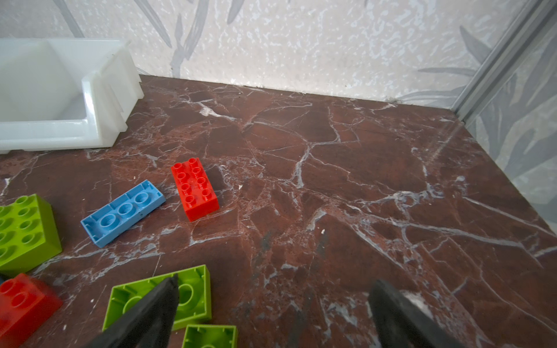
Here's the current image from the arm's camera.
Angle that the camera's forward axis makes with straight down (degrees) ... 43
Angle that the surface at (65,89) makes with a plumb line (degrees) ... 2
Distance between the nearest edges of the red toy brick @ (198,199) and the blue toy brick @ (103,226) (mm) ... 15
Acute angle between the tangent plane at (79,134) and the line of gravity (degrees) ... 45
